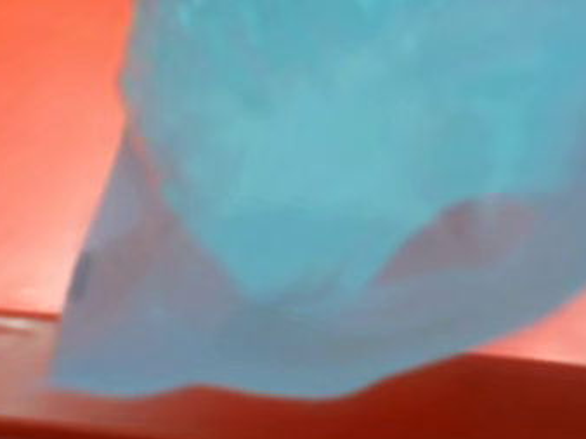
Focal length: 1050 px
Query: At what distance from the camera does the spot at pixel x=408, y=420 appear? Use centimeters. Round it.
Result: approximately 15 cm
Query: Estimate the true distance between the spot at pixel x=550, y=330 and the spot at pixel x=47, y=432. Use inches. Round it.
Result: approximately 4 in
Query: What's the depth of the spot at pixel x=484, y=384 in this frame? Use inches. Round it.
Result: approximately 6 in
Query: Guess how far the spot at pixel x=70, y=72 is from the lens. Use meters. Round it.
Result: approximately 0.26 m
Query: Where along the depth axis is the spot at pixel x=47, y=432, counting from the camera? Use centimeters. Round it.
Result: approximately 16 cm
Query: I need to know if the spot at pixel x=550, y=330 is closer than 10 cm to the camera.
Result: no
